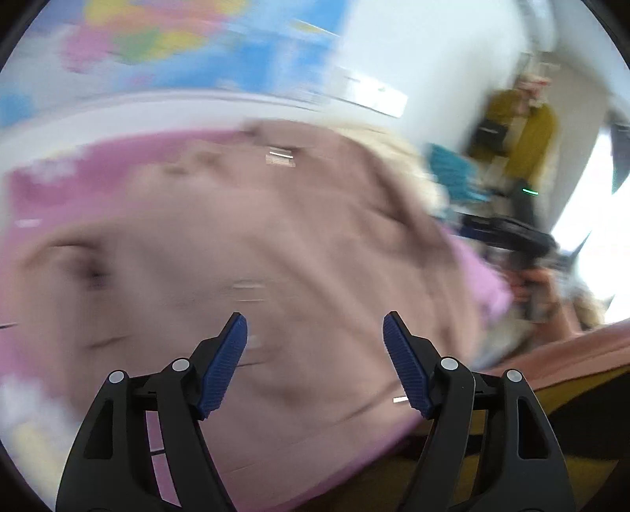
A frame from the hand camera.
Prompt: What's the camera's distance to the spot at (399, 82)? Reply in plain English.
Response: The depth is 23.2 in.

Prompt: At which pixel can you see any jacket, and how far away, in inches? Answer "absent" if you can't see it.
Response: (256, 244), 11.6 in

